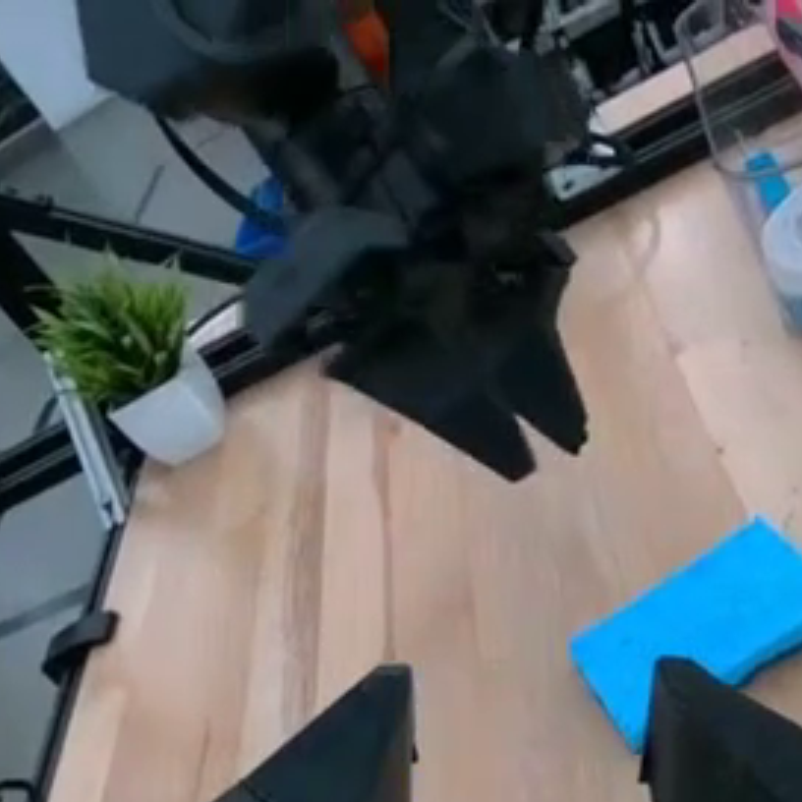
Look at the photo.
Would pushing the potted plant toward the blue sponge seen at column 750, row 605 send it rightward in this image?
yes
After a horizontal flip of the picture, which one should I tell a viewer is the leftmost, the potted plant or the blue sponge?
the blue sponge
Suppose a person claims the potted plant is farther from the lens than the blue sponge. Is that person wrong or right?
right
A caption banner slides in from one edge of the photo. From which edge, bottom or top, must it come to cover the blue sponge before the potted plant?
bottom
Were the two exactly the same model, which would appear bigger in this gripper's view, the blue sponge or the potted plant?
the blue sponge
